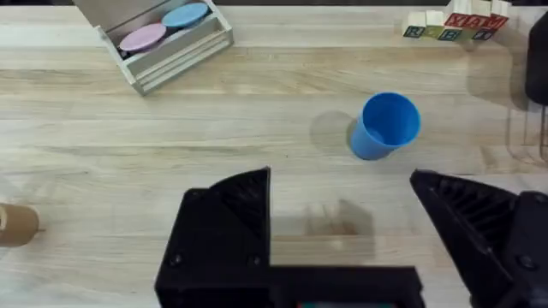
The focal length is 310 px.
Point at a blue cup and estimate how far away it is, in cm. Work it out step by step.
Pixel: (387, 126)
Edges: (348, 143), (415, 105)
Size in the image = sqrt((415 - 348)**2 + (143 - 105)**2) = 77 px
True size ~ 11.3 cm
Depth = focal length * true size / size in the image = 310 * 11.3 / 77 = 45.5 cm
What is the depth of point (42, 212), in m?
0.499
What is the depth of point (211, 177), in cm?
48.9
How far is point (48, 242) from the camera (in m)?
0.485
